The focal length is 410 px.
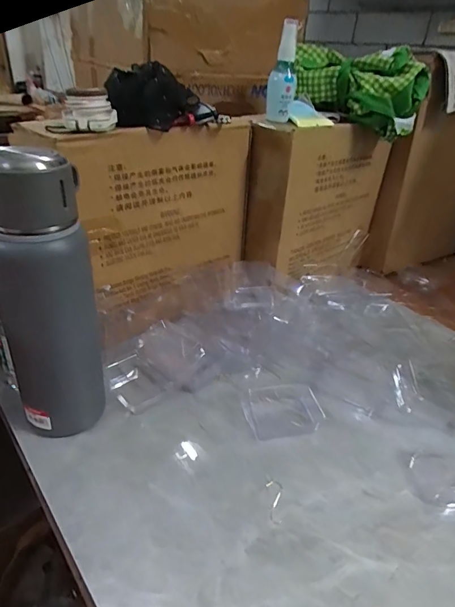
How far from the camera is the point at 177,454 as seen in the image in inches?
16.65

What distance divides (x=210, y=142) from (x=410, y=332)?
0.408 m

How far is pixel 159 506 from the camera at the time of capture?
378mm

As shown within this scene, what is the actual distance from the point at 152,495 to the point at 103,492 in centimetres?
4.5

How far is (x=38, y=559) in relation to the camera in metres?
0.660

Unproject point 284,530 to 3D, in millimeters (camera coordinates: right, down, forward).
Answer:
(50, 198, 363)

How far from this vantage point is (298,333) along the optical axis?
0.563 meters

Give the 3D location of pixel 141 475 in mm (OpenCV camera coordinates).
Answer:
(-83, 168, 404)

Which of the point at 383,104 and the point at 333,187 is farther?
the point at 333,187

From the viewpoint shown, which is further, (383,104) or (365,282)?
(365,282)

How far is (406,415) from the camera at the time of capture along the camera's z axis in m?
0.479

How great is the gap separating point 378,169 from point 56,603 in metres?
0.854

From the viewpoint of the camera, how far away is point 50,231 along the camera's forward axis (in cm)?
32.4

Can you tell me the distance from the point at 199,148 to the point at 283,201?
0.140 m

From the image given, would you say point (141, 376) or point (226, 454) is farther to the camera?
point (141, 376)

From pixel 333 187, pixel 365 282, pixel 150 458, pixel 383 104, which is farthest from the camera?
pixel 365 282

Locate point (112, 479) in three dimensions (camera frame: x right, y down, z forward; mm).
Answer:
(-110, 169, 398)

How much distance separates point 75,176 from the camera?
14.11 inches

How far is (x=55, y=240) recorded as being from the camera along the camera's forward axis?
331 mm

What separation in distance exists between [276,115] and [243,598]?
562 millimetres

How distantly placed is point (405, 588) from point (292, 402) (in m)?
0.207

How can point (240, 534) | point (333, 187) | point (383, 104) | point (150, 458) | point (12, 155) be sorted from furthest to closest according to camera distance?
point (333, 187) → point (383, 104) → point (150, 458) → point (240, 534) → point (12, 155)

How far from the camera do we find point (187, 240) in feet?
1.933
